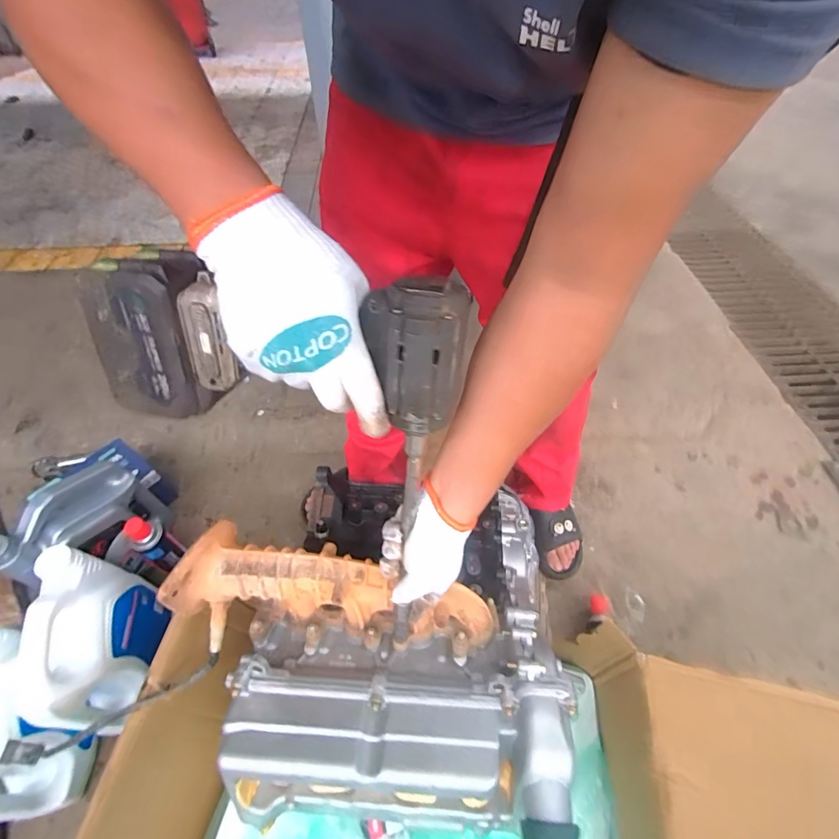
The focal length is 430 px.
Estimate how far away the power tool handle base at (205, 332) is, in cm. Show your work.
Endpoints: (190, 284), (224, 393)
Actual size: about 8.6 cm
Size in pixels = sqrt((224 - 190)^2 + (393 - 284)^2) = 114 px
Distance = focal length * actual size / size in pixels = 430 * 8.6 / 114 = 32.4 cm
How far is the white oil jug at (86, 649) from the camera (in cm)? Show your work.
Endpoints: (108, 562), (39, 730)
Actual size: about 29.0 cm
Size in pixels = sqrt((108 - 39)^2 + (730 - 562)^2) = 182 px
Distance = focal length * actual size / size in pixels = 430 * 29.0 / 182 = 68.5 cm
